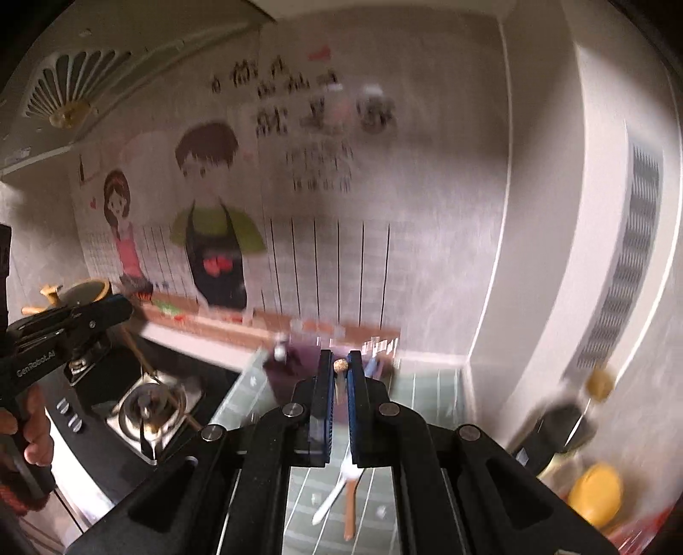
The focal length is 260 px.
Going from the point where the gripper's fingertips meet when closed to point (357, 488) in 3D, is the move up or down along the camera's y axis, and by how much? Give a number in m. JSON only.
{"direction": "down", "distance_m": 0.262}

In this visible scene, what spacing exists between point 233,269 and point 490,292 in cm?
49.5

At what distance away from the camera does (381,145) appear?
34.0cm

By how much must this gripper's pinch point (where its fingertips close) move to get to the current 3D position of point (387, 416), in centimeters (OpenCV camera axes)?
(1.4, 0.3, -5.5)

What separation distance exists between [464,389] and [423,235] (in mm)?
287

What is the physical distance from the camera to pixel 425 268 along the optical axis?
0.415m

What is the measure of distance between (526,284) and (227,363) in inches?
23.48

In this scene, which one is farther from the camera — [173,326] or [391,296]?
[173,326]

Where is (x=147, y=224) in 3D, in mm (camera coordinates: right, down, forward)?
(-492, -167, 525)

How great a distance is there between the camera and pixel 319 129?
34.7cm

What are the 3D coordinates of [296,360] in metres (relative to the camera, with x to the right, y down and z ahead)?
(-0.078, 0.125, 0.453)

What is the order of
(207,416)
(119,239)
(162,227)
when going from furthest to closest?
(119,239) > (162,227) > (207,416)

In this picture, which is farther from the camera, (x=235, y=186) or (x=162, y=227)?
(x=162, y=227)

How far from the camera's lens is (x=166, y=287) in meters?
0.607

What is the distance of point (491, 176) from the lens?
317mm

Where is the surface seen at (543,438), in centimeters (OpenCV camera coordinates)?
(22.1, 16.1, 18.6)

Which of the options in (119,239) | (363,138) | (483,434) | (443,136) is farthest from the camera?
(119,239)

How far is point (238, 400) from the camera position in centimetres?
45.6

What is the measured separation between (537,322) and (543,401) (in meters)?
0.121

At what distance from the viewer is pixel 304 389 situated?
0.093m

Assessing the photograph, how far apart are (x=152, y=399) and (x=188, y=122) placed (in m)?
0.559

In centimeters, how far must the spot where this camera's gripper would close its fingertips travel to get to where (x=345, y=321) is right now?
37.6

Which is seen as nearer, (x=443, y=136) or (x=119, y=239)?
(x=443, y=136)

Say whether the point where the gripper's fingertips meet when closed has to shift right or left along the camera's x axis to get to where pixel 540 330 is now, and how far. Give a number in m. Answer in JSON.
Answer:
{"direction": "right", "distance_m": 0.210}

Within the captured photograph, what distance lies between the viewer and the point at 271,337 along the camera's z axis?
56.3cm

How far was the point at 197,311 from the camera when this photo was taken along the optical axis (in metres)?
0.610

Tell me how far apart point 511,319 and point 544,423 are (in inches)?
5.90
